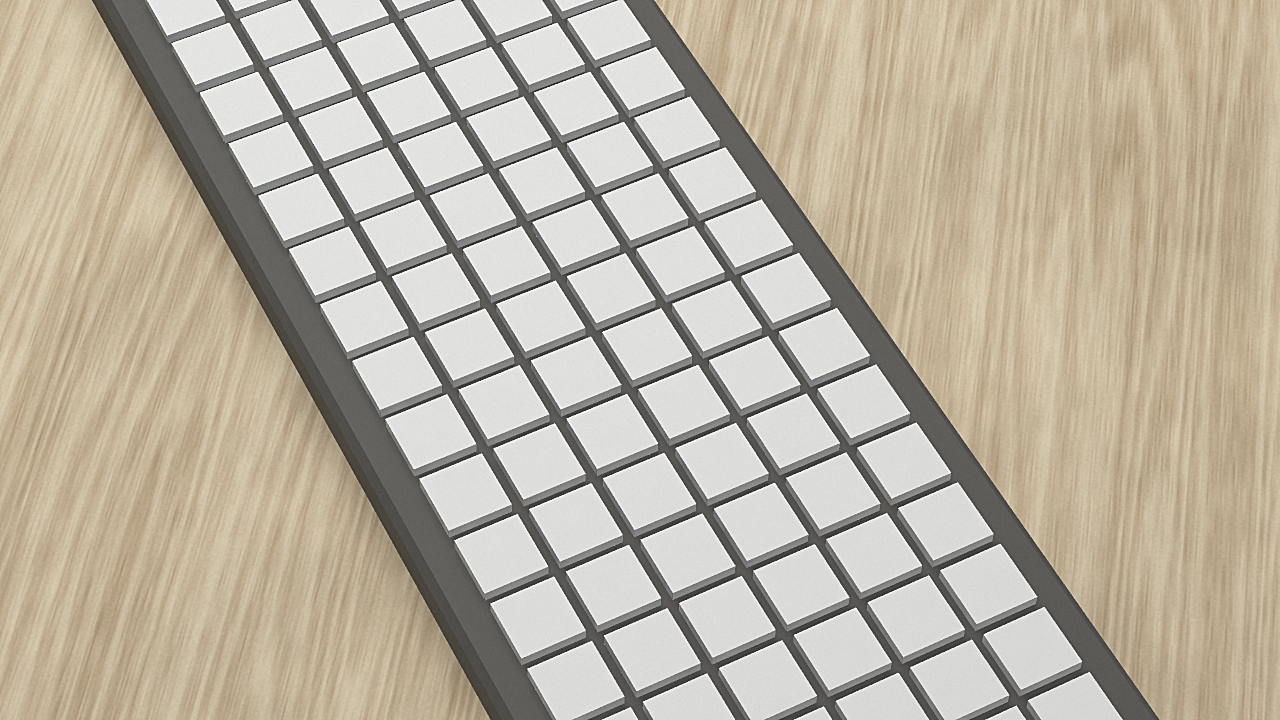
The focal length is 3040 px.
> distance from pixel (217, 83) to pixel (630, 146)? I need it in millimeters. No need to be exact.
Best guess: 108 mm.
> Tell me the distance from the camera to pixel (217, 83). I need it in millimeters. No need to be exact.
Roughly 779 mm from the viewpoint.
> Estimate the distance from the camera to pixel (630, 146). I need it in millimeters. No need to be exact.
Its depth is about 765 mm.
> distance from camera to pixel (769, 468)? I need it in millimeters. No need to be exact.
About 710 mm.
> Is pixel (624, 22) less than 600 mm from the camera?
No
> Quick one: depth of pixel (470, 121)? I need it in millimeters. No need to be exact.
It's about 769 mm away.
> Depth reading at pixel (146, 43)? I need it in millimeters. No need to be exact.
787 mm from the camera.
